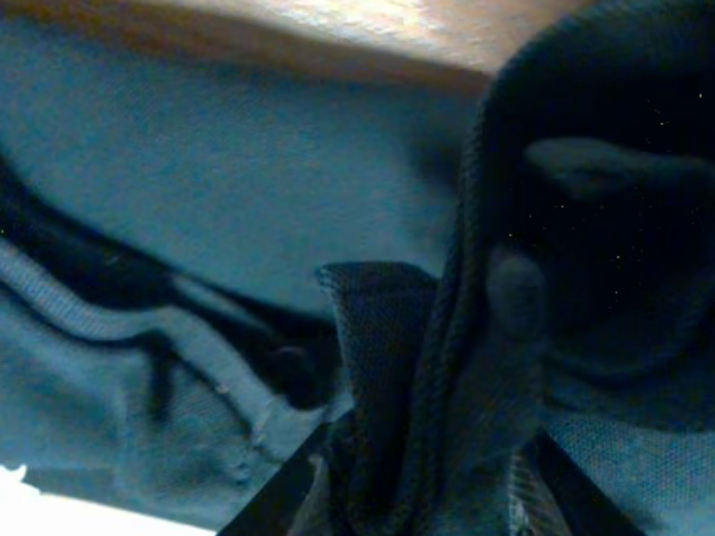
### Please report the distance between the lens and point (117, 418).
14.3cm

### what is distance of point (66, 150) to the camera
12.2cm

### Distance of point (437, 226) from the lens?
12.1cm

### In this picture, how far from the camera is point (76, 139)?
12.1cm

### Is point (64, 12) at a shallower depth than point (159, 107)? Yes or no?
No

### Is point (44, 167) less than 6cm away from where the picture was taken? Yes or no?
No

